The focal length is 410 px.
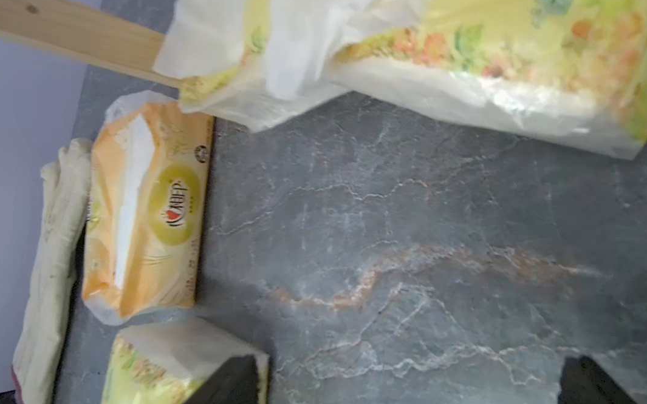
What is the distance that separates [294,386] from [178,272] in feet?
0.35

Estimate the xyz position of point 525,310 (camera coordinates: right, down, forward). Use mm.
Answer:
(69, 35, 133)

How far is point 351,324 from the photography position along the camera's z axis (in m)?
0.19

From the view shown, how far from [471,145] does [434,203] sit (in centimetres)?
2.7

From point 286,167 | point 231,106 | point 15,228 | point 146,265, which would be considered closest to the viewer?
point 231,106

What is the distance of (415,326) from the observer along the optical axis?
166 millimetres

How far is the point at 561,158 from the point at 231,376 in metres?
0.11

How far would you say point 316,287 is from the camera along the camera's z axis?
0.691 feet

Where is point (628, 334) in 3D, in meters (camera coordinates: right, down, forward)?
(0.090, 0.037, 0.110)

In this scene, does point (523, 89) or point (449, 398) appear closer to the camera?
point (523, 89)

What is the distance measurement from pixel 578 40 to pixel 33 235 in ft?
2.10

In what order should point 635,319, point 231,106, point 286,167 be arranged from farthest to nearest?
point 286,167, point 231,106, point 635,319

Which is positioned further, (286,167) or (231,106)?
(286,167)

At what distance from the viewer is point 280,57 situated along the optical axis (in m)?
0.13

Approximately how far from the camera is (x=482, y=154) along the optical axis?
148 millimetres

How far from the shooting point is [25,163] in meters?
0.56

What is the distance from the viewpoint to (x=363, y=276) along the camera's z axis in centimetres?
18.9

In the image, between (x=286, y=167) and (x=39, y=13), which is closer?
(x=39, y=13)

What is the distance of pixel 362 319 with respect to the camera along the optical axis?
0.615ft

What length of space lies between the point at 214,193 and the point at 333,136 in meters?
0.11

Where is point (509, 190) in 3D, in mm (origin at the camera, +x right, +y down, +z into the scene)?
(68, -4, 140)

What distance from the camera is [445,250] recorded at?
0.16 meters

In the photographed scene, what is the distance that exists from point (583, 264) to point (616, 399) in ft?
0.18
